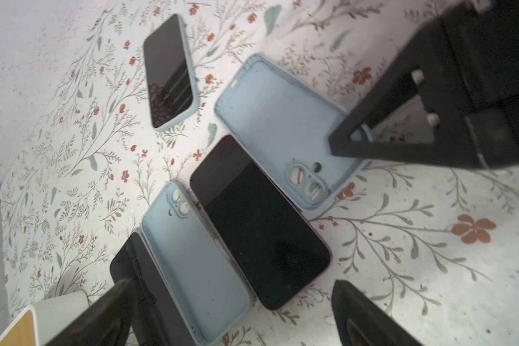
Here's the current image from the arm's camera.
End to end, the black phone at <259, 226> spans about 0.145m.
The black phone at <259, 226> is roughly 0.072m across.
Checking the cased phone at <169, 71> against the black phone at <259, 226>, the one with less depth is the black phone.
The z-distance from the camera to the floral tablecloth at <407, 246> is 0.143m.
